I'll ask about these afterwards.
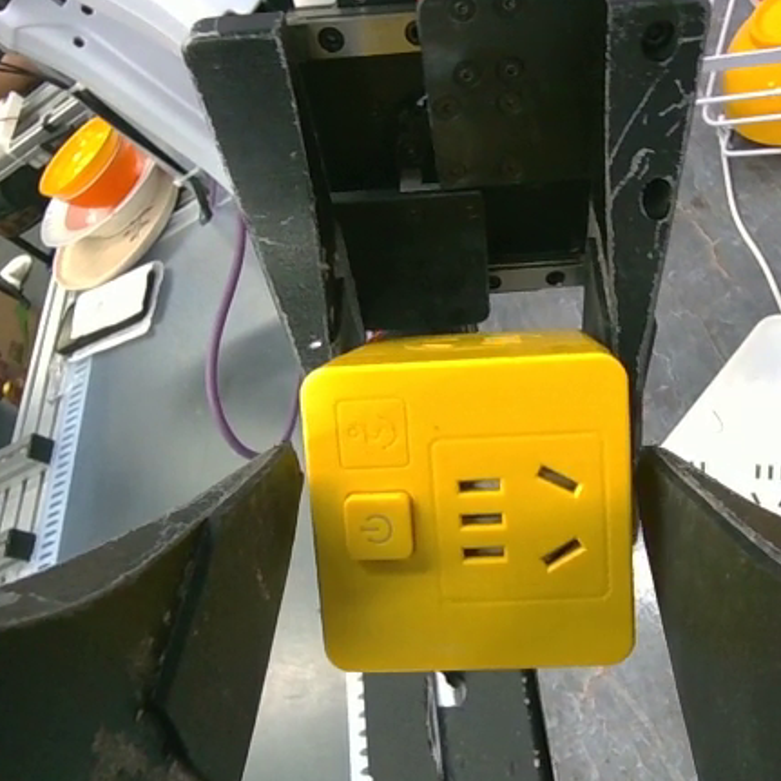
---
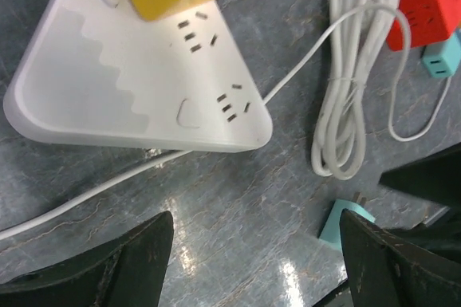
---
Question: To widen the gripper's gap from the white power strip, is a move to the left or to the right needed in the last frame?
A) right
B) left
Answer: A

